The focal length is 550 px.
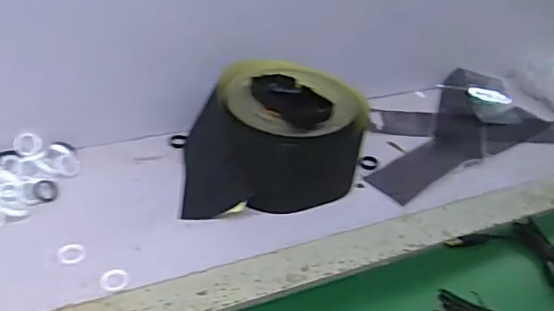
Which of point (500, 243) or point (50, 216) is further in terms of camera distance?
point (500, 243)

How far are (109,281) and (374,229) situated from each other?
0.290 m

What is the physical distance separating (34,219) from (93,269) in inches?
3.82

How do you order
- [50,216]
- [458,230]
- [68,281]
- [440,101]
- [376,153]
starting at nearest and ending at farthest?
[68,281] < [50,216] < [458,230] < [376,153] < [440,101]

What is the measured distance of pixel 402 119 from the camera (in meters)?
0.825

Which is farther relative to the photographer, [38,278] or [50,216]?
[50,216]

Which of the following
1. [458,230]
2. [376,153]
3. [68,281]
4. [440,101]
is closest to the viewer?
[68,281]

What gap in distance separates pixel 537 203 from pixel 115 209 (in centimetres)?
53.1

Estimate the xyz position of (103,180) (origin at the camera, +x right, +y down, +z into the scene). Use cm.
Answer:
(-20.3, 2.9, 64.4)

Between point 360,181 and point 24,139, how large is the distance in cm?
41.0

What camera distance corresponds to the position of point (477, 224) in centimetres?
65.2

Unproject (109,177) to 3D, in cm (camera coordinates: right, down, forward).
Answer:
(-19.8, 2.7, 64.9)

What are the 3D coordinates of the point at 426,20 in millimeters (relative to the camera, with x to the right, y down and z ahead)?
(343, -309, 1254)

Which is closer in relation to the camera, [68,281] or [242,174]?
[68,281]

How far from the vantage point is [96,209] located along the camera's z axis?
603 mm

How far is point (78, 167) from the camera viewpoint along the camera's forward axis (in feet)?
2.141

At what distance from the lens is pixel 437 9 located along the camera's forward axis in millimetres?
1233

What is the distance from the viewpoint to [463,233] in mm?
644

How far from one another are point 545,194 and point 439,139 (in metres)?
0.156

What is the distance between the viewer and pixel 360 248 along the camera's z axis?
598 mm

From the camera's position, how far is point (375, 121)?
2.693 feet

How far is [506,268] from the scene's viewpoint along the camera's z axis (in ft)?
2.069

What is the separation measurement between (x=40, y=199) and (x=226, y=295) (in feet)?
0.787
